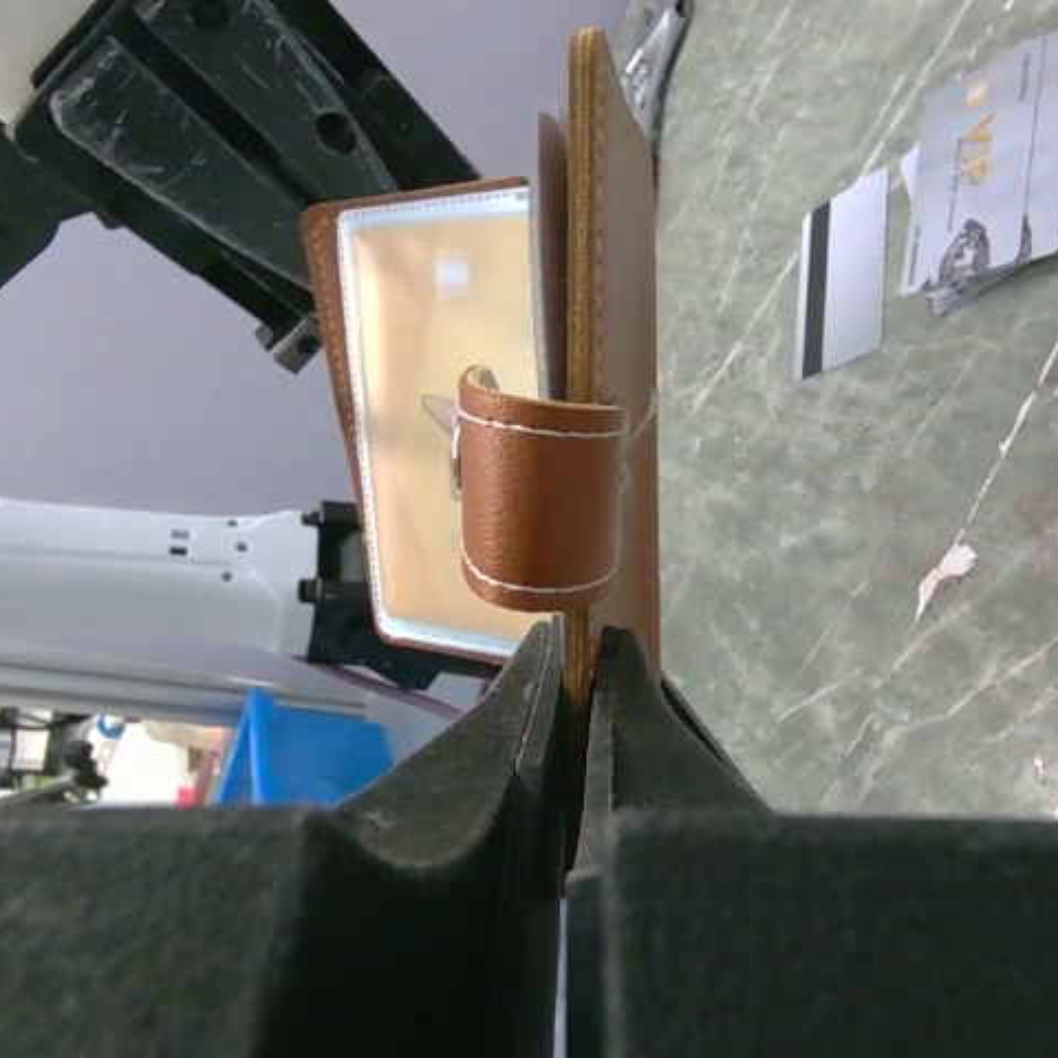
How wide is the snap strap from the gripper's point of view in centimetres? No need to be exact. I'd estimate 2 cm.
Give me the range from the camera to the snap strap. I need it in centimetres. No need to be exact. 11 cm or so.
